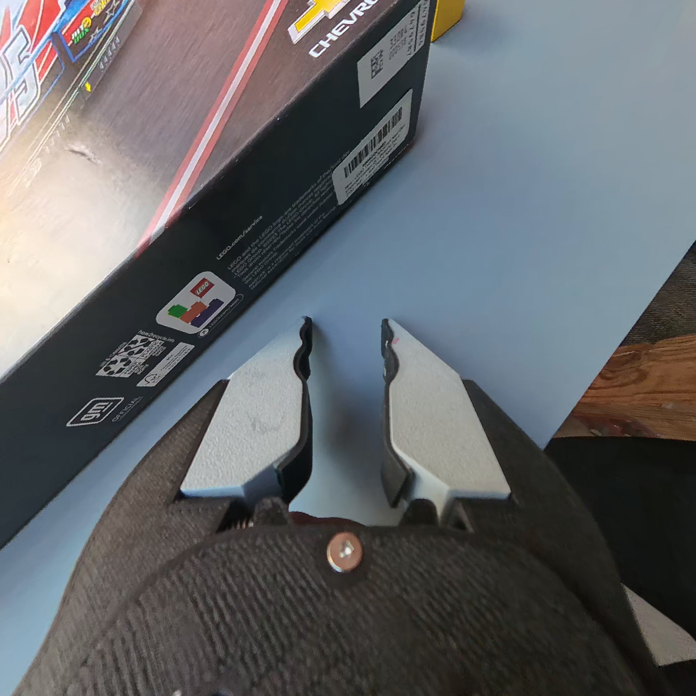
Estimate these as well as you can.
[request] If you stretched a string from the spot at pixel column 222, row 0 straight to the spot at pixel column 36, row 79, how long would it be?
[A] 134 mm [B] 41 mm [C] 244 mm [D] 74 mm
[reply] D
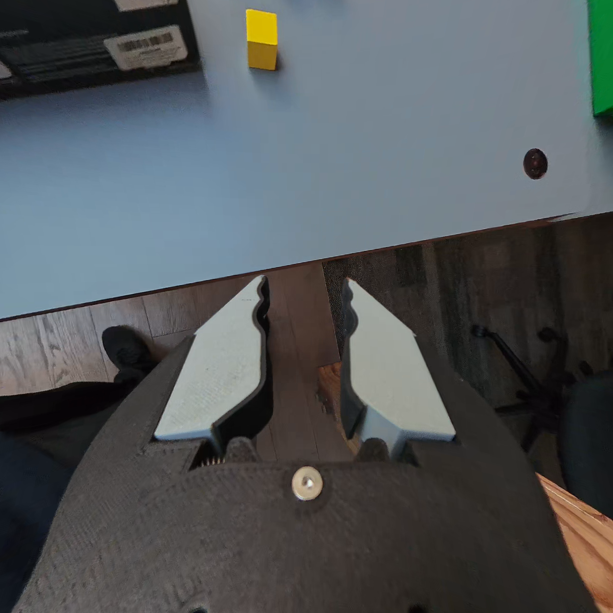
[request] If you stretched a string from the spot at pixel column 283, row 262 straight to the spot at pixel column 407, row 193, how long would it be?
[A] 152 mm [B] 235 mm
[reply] A
